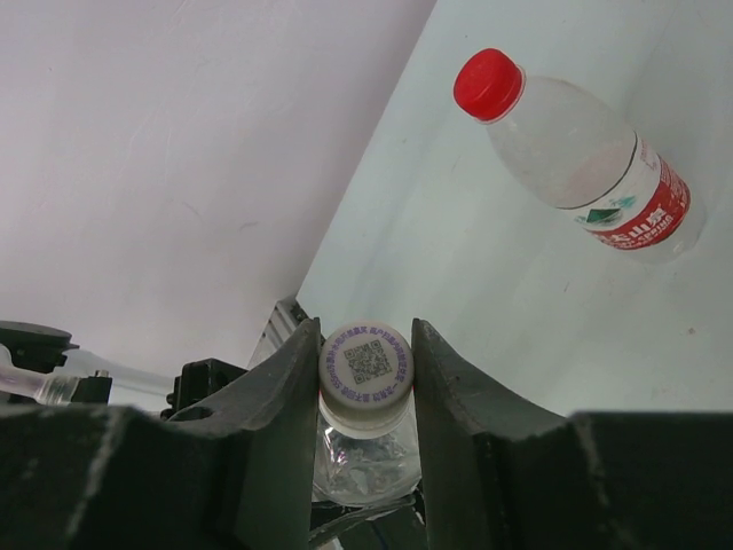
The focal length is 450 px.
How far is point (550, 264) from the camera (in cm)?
42.4
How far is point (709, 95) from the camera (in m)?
0.352
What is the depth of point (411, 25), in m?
0.792
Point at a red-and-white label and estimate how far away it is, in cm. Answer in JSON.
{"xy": [643, 211], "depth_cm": 27.8}
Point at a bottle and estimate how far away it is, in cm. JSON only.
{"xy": [558, 138], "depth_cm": 23.6}
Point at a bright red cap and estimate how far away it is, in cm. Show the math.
Pixel: (487, 88)
Edge pixels: (464, 65), (511, 104)
Span in pixels = sqrt((511 - 464)^2 + (104 - 65)^2) = 61 px
True span: about 3.2 cm
Distance from the camera = focal length * true span / span in pixels = 450 * 3.2 / 61 = 23.6 cm
